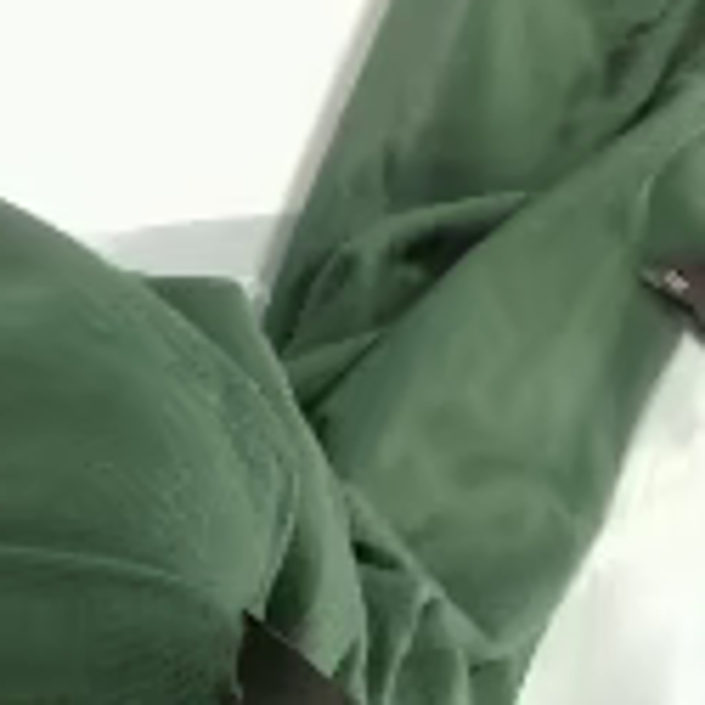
- Find the distance between pixel [177, 211] and the camera.
- 30.6 centimeters
- Pixel [555, 205]: less than 30 centimeters from camera? Return a boolean.
- false
- depth of pixel [538, 2]
- 41.0 centimeters
